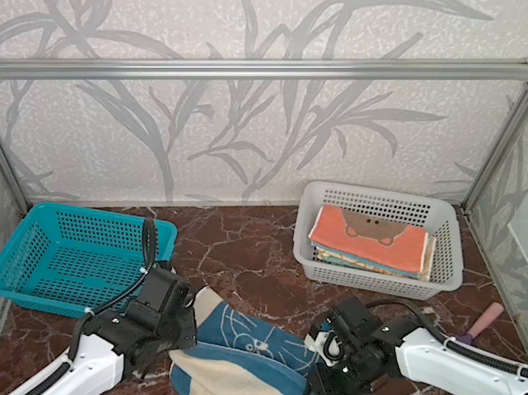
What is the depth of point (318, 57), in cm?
98.2
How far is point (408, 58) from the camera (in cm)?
98.3
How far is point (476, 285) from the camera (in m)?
1.085
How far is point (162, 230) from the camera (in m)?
1.077
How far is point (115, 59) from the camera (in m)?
0.973
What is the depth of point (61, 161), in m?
1.180
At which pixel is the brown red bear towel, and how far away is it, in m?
(389, 238), 1.107 m
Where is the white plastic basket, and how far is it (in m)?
(405, 246), 1.094 m
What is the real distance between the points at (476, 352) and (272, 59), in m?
0.702
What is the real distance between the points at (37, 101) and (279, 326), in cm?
73.5
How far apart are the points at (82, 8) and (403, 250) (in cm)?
84.5
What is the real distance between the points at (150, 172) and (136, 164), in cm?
4.4
